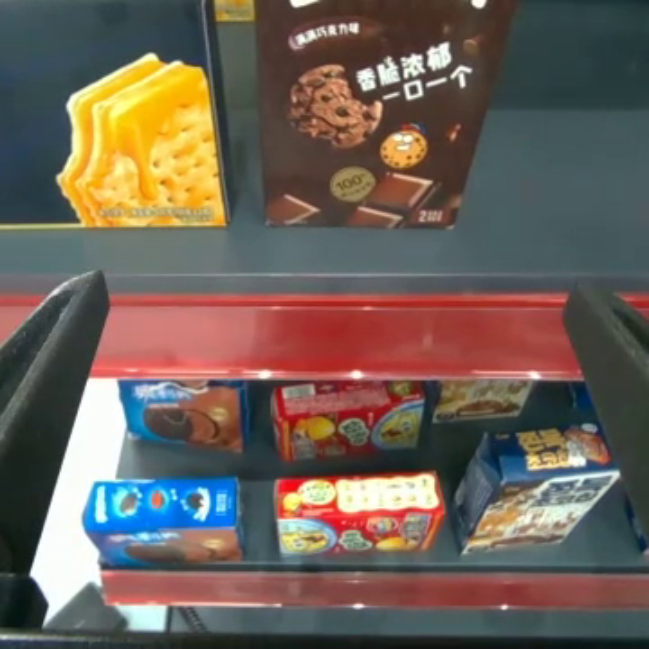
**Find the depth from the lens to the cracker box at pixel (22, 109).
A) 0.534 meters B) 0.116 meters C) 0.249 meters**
C

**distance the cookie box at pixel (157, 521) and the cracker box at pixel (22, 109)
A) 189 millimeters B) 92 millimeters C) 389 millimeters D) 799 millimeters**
C

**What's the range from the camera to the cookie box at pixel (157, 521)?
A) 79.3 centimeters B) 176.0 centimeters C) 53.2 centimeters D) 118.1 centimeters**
C

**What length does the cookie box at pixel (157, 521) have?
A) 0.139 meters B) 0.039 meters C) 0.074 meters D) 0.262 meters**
A

